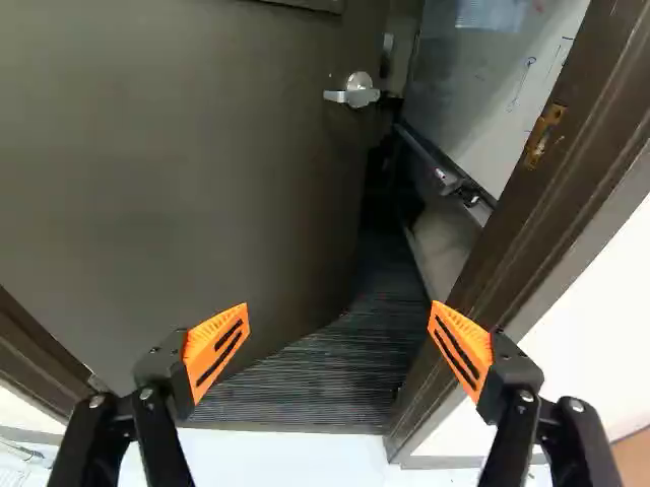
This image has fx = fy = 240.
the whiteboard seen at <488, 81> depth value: 868 mm.
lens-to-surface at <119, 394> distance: 720 mm.
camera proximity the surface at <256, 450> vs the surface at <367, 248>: The surface at <256, 450>.
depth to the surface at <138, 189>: 476 mm.
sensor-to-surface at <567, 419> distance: 95 mm.
